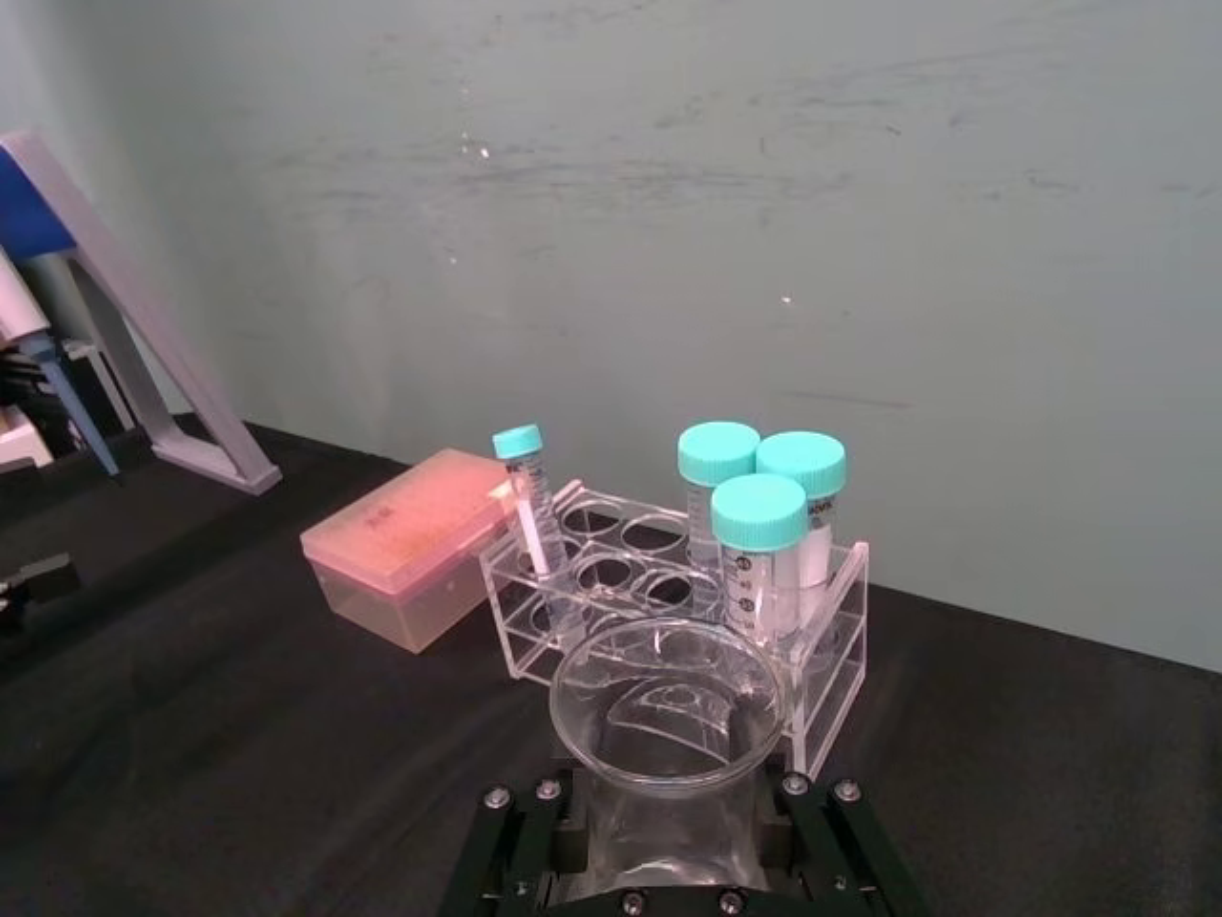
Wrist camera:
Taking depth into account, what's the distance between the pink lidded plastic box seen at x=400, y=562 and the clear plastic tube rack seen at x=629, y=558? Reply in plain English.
The estimated distance from the clear plastic tube rack seen at x=629, y=558 to the pink lidded plastic box seen at x=400, y=562 is 125 millimeters.
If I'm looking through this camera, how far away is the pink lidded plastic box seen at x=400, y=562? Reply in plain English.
Along the camera's viewing axis, the pink lidded plastic box seen at x=400, y=562 is 388 millimeters out.
